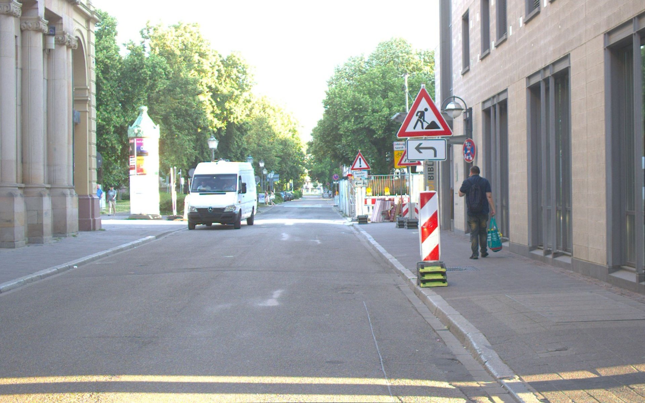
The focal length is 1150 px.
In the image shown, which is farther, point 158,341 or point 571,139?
point 571,139

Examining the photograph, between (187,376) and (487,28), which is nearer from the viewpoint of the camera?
(187,376)

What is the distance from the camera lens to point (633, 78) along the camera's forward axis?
618 inches

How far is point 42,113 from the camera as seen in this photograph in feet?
99.4

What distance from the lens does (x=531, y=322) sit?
12.0 m

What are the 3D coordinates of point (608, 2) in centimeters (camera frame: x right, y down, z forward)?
(405, -273, 1620)

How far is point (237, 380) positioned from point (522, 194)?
604 inches

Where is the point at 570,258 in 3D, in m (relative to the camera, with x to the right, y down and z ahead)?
(4.23, 1.02, 19.42)

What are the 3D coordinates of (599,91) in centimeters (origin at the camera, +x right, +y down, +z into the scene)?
(407, -153, 1677)

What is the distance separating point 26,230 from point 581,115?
1477cm

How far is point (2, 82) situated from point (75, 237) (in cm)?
636

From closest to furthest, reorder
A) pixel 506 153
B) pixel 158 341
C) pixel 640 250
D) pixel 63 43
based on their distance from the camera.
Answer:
pixel 158 341 < pixel 640 250 < pixel 506 153 < pixel 63 43

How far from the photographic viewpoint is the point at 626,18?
1524 cm

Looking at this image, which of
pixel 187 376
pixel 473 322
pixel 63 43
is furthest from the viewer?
pixel 63 43

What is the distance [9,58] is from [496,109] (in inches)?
461

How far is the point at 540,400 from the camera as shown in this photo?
27.4 ft

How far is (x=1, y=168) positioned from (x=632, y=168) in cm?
1672

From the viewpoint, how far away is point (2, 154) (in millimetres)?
27566

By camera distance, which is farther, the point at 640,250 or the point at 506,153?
the point at 506,153

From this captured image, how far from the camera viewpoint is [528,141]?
74.7 ft

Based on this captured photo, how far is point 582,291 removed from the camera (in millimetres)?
15248

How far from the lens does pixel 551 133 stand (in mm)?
21664

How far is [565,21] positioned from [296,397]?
12.3 meters
